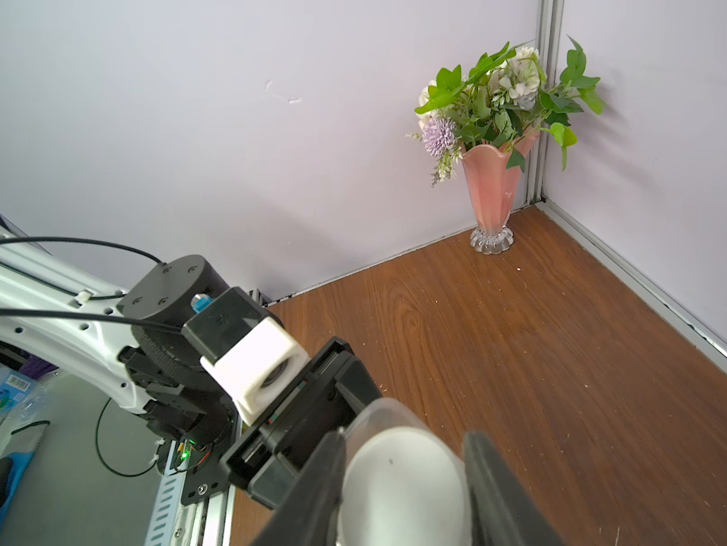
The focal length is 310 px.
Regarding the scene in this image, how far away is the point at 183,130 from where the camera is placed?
1.749 feet

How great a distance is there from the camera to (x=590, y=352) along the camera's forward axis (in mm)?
440

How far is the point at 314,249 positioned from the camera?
69.4 cm

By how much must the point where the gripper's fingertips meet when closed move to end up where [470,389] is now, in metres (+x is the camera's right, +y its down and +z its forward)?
(0.158, 0.117, 0.364)

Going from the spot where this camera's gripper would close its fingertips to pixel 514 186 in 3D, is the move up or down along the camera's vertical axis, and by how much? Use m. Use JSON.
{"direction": "up", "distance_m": 0.194}

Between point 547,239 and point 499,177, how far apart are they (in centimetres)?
21.9

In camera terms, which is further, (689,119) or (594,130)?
(594,130)

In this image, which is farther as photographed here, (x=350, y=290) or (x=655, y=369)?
(x=350, y=290)

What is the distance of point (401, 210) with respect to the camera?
672 mm

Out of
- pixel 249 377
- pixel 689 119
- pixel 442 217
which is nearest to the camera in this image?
pixel 249 377

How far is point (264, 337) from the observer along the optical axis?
16.1 centimetres

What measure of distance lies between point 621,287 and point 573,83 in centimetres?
32.8

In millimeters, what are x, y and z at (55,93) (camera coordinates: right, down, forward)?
(-440, -241, 488)

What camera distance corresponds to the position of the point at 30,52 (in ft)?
1.507

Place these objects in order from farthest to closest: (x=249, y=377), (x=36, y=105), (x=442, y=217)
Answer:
(x=442, y=217) → (x=36, y=105) → (x=249, y=377)

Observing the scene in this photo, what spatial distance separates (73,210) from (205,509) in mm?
516

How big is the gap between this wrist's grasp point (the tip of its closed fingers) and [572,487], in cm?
39.6

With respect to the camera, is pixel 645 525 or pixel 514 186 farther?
pixel 514 186

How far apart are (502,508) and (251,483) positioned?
16.3 cm

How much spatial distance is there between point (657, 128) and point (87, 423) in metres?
1.076

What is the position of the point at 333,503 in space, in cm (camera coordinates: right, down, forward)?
(-0.7, 5.6, 8.0)

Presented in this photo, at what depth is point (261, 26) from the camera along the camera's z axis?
46.8 centimetres

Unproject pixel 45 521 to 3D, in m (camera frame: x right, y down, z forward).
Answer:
(-0.494, 0.362, 0.528)

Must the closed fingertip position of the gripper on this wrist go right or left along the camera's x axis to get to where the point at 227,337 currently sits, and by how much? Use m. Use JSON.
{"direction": "left", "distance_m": 0.078}

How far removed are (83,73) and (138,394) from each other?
0.427 metres

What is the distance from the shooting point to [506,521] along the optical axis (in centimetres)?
6.0

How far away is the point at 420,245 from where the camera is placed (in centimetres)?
72.7
